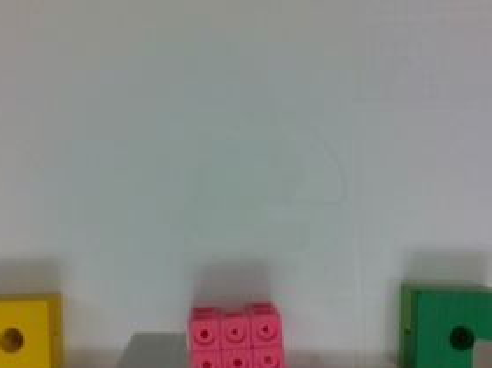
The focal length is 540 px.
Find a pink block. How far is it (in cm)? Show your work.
Location: (205, 319)
Endpoints: (189, 329), (217, 329)
Size in pixels = 217 - 189 = 28 px
True size ≈ 1.8 cm
Depth = focal length · true size / size in pixels = 540 · 1.8 / 28 = 34.7 cm
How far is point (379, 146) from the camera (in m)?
0.372
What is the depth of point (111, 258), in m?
0.373
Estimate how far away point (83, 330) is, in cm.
37.4
